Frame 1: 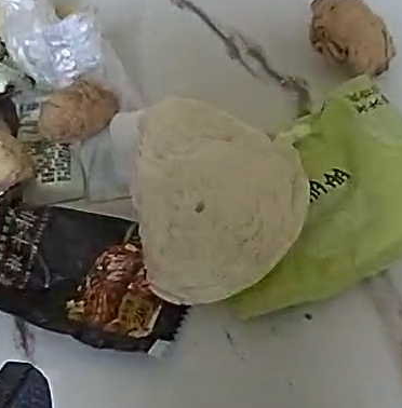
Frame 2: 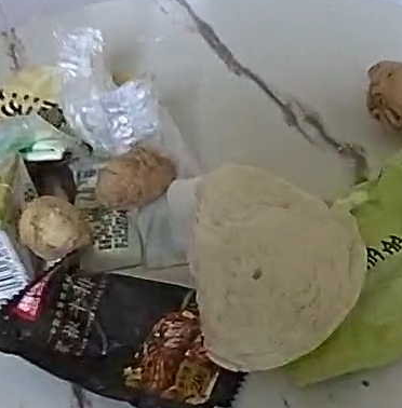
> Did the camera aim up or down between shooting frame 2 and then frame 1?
Down.
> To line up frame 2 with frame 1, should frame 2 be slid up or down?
Up.
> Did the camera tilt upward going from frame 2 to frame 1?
No.
